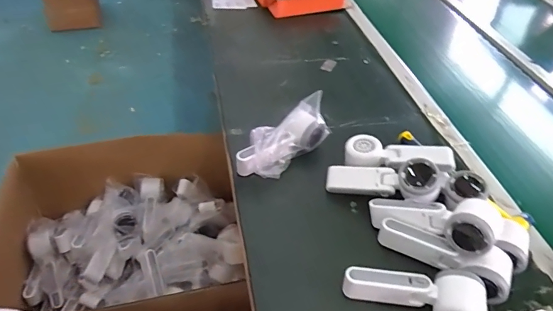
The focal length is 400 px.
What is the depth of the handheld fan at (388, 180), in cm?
60.9
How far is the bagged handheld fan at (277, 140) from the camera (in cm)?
67.0
